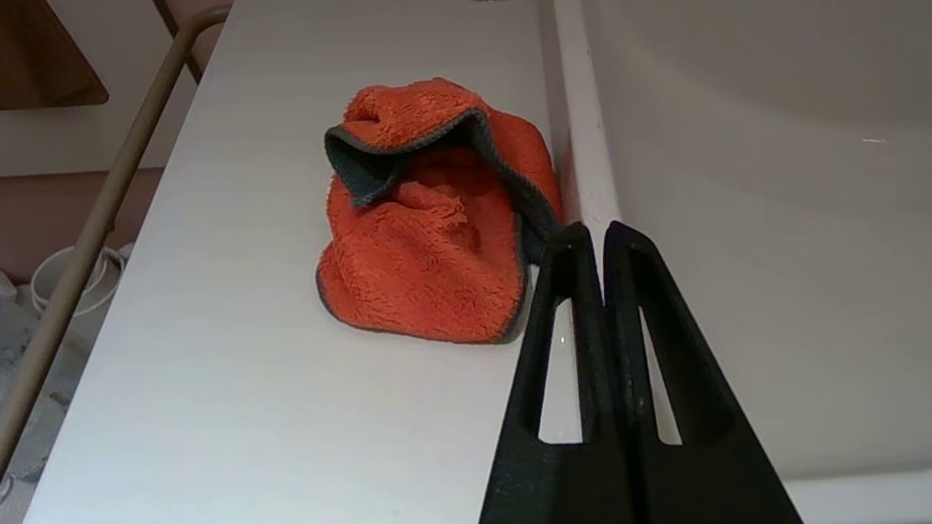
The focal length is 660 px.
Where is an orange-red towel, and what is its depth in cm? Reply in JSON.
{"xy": [445, 195], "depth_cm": 28.8}
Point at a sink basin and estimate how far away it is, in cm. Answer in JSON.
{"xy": [815, 66], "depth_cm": 42.9}
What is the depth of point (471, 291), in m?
0.28
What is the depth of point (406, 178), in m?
0.29
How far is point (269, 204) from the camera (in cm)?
34.2
